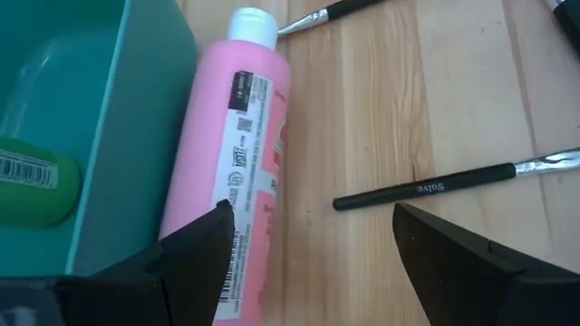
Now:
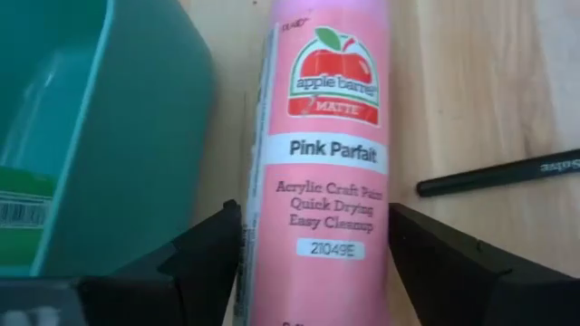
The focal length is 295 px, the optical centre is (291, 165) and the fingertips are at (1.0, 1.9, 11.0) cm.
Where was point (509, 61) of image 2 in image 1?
[405, 109]
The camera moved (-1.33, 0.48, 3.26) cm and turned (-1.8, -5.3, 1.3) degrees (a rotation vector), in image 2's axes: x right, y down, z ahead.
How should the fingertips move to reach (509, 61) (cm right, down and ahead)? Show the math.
Same point in image 1: (405, 109)
Lens distortion: small
Without the rotation = (405, 109) rotated by (1.8, 5.3, -1.3) degrees = (437, 94)
Disparity in x = 437 - 509 = -72 px
Pixels from centre = 437 - 291 = 146 px
Depth = (focal length * move right - pixels from centre * move ahead) / disparity = (295 * (-1.33) - 146 * 3.26) / (-72) = (-392.35 - 475.96) / (-72) = -868.31 / (-72) = 12.1 cm
Right of the camera: about 9.1 cm
Down from the camera: about -4.4 cm
From the fingertips = (right, down, depth) - fingertips = (9.1, -4.4, 12.1) - (1.0, 1.9, 11.0) = (8.1, -6.3, 1.1) cm
Would the fingertips close on that exact spot? no
